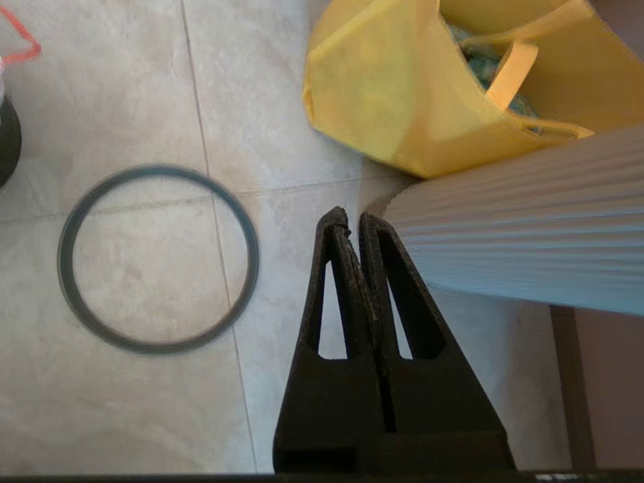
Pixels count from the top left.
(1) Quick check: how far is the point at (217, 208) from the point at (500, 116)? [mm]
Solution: 395mm
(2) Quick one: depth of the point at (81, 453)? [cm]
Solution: 55.6cm
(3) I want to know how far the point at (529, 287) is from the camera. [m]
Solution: 0.406m
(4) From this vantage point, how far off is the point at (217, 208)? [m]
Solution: 0.619m
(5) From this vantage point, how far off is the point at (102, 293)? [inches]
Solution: 22.5in
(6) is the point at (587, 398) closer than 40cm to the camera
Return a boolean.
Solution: false
